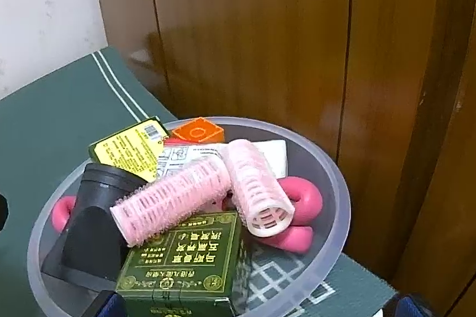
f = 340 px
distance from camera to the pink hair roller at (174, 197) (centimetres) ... 18.4
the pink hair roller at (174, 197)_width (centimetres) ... 2.6
